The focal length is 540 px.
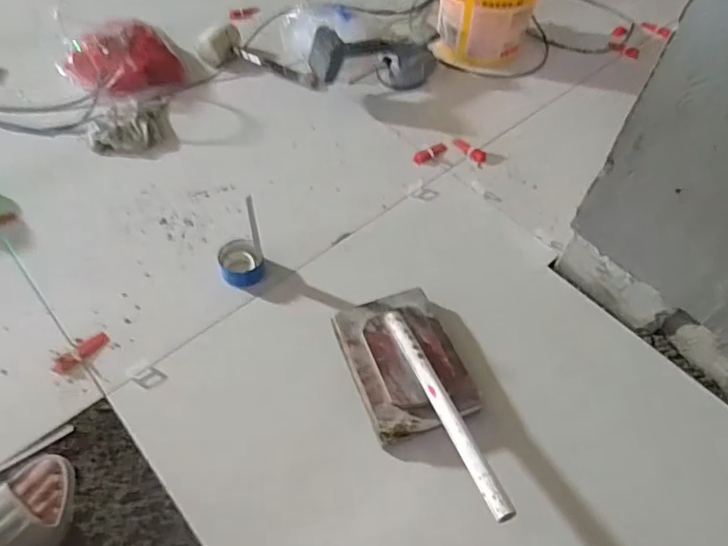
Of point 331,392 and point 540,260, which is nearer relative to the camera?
point 331,392

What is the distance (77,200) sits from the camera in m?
1.056

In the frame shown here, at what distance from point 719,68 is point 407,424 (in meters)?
0.576

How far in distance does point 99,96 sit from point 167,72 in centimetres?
15.9

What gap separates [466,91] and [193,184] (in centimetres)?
66.9

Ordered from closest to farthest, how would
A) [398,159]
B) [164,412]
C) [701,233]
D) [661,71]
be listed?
[661,71], [701,233], [164,412], [398,159]

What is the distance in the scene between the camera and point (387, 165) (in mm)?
1111

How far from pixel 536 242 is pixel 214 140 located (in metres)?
0.698

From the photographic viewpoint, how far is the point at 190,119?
1195mm

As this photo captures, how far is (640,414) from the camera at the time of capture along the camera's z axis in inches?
32.43

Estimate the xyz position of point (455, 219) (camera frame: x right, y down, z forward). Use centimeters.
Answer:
(17.2, -10.1, 101.5)

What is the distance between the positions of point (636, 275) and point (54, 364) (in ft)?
3.023

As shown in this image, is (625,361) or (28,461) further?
(625,361)

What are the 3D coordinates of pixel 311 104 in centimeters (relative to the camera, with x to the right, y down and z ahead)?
(-11.8, -38.0, 121.6)

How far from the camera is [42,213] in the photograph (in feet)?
3.411

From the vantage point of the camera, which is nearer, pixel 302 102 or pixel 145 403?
pixel 145 403

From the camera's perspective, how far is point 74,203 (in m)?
1.053

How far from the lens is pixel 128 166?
1.111 meters

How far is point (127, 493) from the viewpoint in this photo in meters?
0.736

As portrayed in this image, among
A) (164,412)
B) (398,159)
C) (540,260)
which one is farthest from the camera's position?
(398,159)

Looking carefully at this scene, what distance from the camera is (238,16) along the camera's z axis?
1.440m

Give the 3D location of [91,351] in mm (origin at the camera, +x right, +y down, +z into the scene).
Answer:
(-434, 125, 862)

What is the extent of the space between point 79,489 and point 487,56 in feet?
3.983
